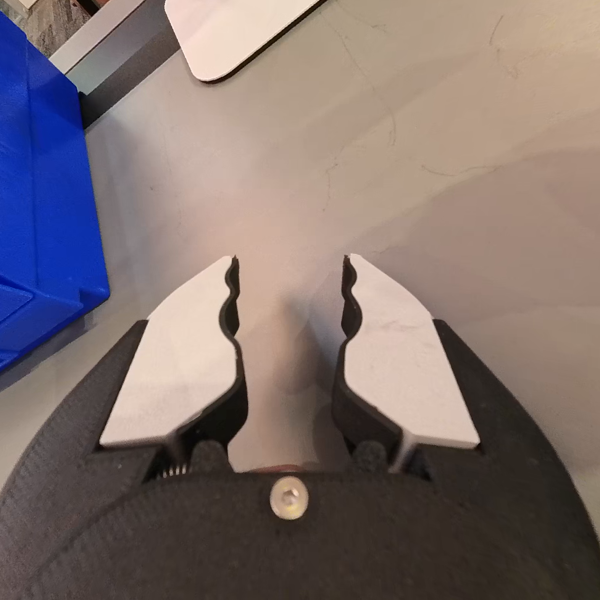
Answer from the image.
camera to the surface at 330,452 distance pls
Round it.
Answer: about 5 inches
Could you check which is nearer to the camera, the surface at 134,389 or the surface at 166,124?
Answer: the surface at 134,389
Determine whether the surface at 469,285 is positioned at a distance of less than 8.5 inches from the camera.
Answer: yes
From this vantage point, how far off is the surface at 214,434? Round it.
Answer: about 3 inches
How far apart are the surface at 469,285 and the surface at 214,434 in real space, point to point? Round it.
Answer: about 5 inches
